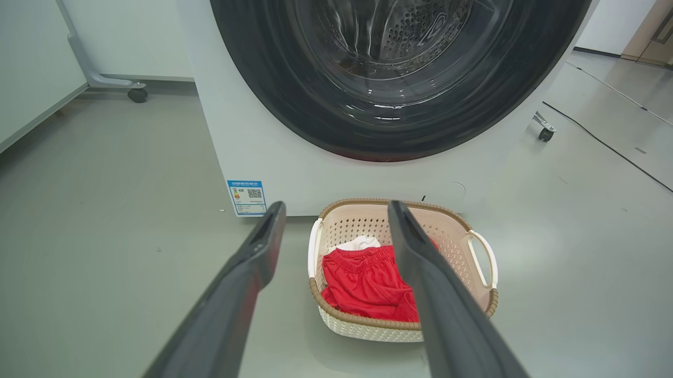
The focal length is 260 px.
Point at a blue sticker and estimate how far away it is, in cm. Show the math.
Pixel: (246, 190)
Opposite edges: (232, 200), (263, 193)
Apparent size = √((263 - 232)² + (200 - 193)²) = 32 px
Actual size ≈ 7.3 cm
Distance from the camera = focal length · actual size / apparent size = 260 · 7.3 / 32 = 59.3 cm
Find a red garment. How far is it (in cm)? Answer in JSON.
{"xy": [368, 292], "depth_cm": 46.4}
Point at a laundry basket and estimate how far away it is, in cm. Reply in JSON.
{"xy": [354, 217], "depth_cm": 51.6}
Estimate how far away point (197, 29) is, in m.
0.337
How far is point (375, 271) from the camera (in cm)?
48.2
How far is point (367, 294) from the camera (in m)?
0.463
